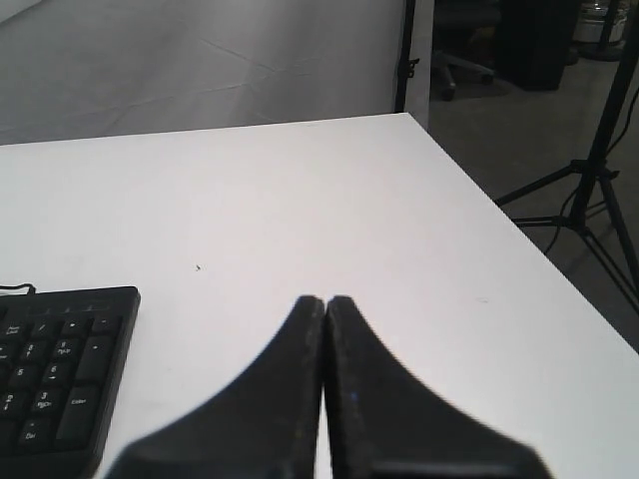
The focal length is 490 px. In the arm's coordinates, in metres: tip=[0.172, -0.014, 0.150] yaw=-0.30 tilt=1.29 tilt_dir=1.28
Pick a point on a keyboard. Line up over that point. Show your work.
Keyboard: at (63, 339)
Where the gripper would land: below the picture
Offset right in the picture ~ -0.159 m
Offset up in the picture ~ 0.130 m
Picture right, in the arm's axes = (cos(yaw), sin(yaw)) = (cos(-0.30), sin(-0.30)) = (0.955, -0.296)
Picture up, in the arm's axes = (-sin(yaw), cos(yaw)) = (0.296, 0.955)
Move = offset right * picture right + offset up * picture up = -0.159 * (0.955, -0.296) + 0.130 * (0.296, 0.955) = (-0.113, 0.171) m
New position = tip + move = (0.172, -0.014) + (-0.113, 0.171) = (0.059, 0.157) m
Distance to move = sqrt((-0.113)**2 + 0.171**2) = 0.205 m
Lined up before moving (within 0.02 m)? 0.205 >= 0.02, so no
